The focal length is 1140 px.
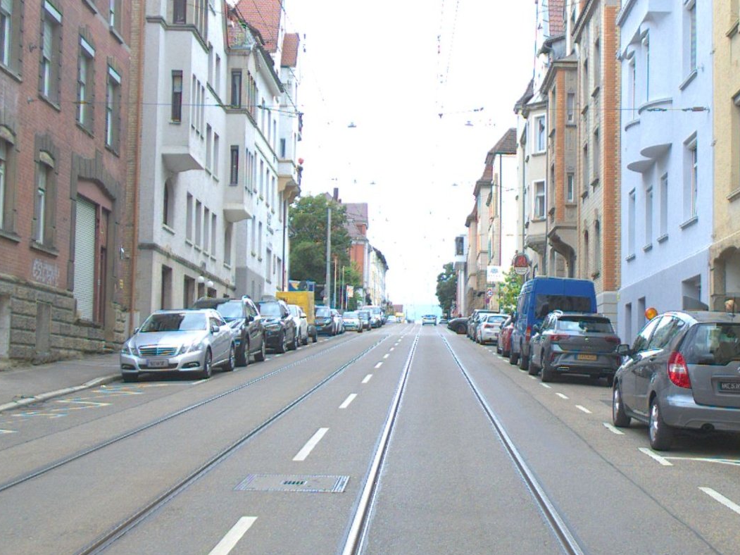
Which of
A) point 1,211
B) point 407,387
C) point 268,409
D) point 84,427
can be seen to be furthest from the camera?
point 1,211

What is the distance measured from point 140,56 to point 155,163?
11.2 ft

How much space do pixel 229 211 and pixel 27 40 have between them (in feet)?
83.1

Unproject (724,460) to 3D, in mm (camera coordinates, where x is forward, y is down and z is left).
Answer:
(12156, 1902, -3864)

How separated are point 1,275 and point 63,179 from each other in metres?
4.72

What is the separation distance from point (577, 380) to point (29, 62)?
14010 mm

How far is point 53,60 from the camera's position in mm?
27742

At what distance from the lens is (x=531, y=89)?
71270 mm

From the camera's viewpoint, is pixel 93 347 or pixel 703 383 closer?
pixel 703 383

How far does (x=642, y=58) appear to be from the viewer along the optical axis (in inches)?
1212

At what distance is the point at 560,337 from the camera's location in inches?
980

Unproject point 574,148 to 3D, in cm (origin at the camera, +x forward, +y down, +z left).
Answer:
(4634, -503, -838)

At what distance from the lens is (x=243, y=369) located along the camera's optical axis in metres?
27.7

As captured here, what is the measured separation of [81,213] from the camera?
30.2m

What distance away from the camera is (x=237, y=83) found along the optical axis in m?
51.3

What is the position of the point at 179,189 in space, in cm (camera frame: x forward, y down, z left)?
(4099, -298, 674)

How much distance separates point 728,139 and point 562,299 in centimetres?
761

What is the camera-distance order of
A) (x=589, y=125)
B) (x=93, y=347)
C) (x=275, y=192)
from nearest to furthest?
(x=93, y=347) < (x=589, y=125) < (x=275, y=192)

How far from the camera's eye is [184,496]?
9.26m

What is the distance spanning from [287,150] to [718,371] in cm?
5732

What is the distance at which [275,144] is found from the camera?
67.2 m

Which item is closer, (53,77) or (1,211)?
(1,211)

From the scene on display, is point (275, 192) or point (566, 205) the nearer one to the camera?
point (566, 205)
